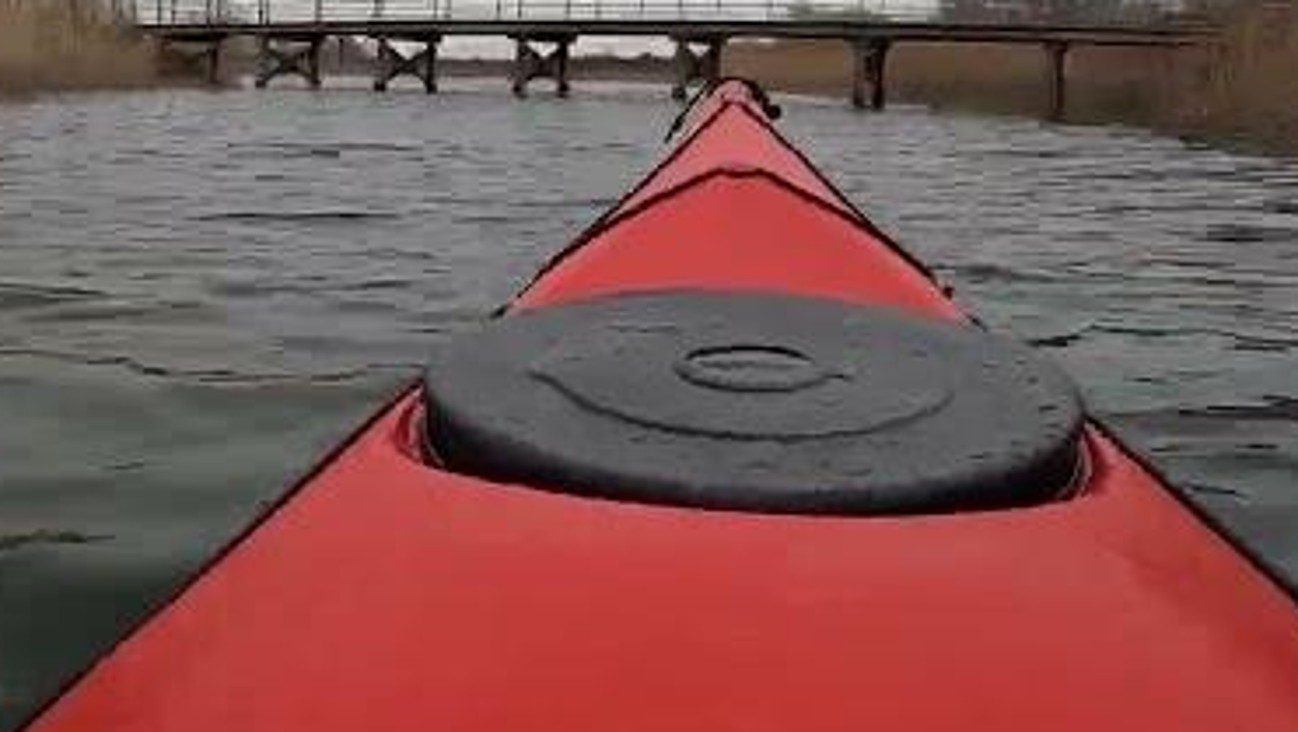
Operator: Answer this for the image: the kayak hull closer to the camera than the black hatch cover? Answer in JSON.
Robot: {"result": true}
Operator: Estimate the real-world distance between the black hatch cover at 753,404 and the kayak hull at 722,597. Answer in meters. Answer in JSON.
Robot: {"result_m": 0.175}
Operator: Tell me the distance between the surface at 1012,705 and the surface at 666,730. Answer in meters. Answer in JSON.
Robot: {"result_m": 0.100}
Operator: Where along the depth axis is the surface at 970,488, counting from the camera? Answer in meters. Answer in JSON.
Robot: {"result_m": 0.582}
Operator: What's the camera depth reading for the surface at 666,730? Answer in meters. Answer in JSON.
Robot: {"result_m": 0.429}
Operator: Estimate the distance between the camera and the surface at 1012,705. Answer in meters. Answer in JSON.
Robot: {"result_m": 0.451}
